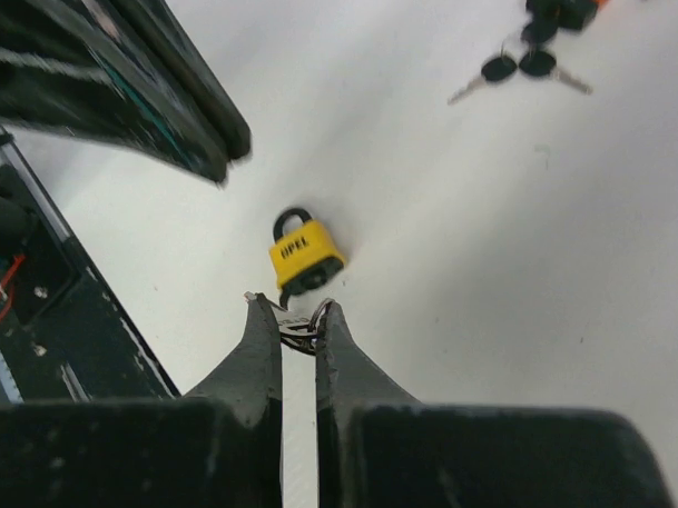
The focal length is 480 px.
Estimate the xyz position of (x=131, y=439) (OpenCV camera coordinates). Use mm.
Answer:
(-14, 13, 32)

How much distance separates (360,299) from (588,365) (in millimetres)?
143

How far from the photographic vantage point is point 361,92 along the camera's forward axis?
0.395 meters

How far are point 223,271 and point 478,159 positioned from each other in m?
0.210

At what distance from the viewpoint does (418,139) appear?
1.202 ft

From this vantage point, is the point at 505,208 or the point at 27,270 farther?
the point at 27,270

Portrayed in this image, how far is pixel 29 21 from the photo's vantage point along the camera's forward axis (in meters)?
0.108

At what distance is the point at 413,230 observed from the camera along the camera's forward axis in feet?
1.128

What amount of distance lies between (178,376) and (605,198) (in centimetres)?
32.2

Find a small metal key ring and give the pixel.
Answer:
[303, 329]

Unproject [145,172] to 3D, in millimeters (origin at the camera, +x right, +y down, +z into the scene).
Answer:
(-182, -76, 441)

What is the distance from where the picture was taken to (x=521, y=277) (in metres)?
0.312

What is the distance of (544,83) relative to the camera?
0.351 m

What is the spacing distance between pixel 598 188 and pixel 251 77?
30.0 centimetres

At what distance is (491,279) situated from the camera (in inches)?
12.50

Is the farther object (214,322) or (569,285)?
(214,322)

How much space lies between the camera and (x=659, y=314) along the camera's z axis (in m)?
0.284

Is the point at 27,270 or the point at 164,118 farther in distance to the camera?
the point at 27,270
